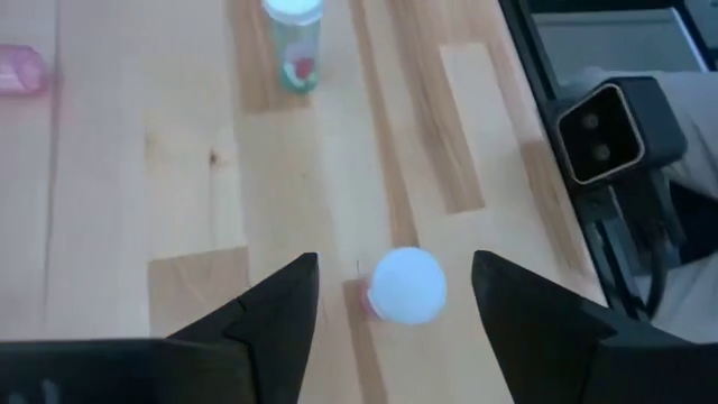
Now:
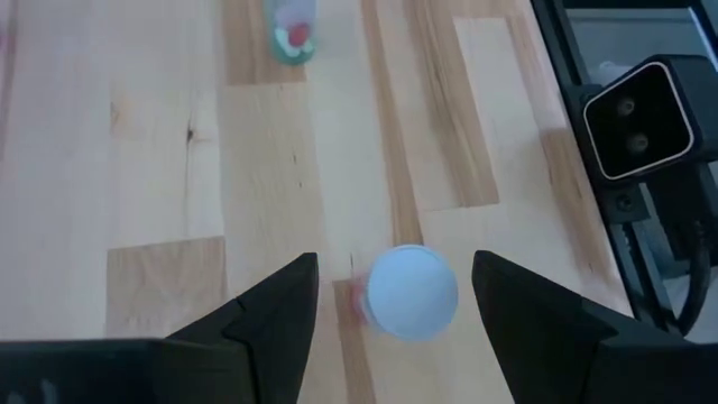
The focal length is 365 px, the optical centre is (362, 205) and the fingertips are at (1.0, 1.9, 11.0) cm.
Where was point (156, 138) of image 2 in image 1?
[184, 163]
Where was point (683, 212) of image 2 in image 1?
[641, 209]
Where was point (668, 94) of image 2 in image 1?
[622, 112]
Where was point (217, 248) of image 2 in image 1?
[241, 256]
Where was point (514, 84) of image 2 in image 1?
[495, 102]
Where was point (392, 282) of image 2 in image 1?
[392, 280]
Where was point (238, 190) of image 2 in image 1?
[257, 205]
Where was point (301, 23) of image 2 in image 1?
[306, 58]
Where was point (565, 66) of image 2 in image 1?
[541, 84]
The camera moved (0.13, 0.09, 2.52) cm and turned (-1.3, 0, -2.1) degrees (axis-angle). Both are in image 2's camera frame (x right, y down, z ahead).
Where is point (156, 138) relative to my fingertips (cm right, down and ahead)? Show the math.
Match in image 1: (184, 163)
Lens distortion: small
Corrected for the turn = (184, 163) rotated by (1.3, 0, 2.1) degrees = (185, 148)
Shift in x = 185 - 156 = 29 px
Pixels from centre = 185 - 362 = -177 px
Depth = (focal length × move right - pixels from centre × move ahead) / shift = (365 × 0.13 - (-177) × 2.52) / 29 = (47.45 - (-446.04)) / 29 = 493.49 / 29 = 17.0 cm
Right of the camera = (x - centre x) × depth / focal length = (156 - 362) × 17.0 / 365 = -9.6 cm
Down from the camera = (y - centre y) × depth / focal length = (138 - 205) × 17.0 / 365 = -3.1 cm
From the fingertips = (right, down, depth) - fingertips = (-9.6, -3.1, 17.0) - (1.0, 1.9, 11.0) = (-10.6, -5.0, 6.0) cm
Is that point where the fingertips would close? no
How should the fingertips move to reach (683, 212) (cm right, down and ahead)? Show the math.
Match in image 1: (641, 209)
Lens distortion: small
Corrected for the turn = (641, 209) rotated by (1.3, 0, 2.1) degrees = (641, 211)
Shift in x = 641 - 683 = -42 px
Pixels from centre = 641 - 362 = 279 px
Depth = (focal length × move right - pixels from centre × move ahead) / shift = (365 × 0.13 - 279 × 2.52) / (-42) = (47.45 - 703.08) / (-42) = -655.63 / (-42) = 15.6 cm
Right of the camera ≈ 13.9 cm
Down from the camera ≈ 0.3 cm
From the fingertips = (right, down, depth) - fingertips = (13.9, 0.3, 15.6) - (1.0, 1.9, 11.0) = (12.9, -1.6, 4.6) cm
Is that point where the fingertips would close? no
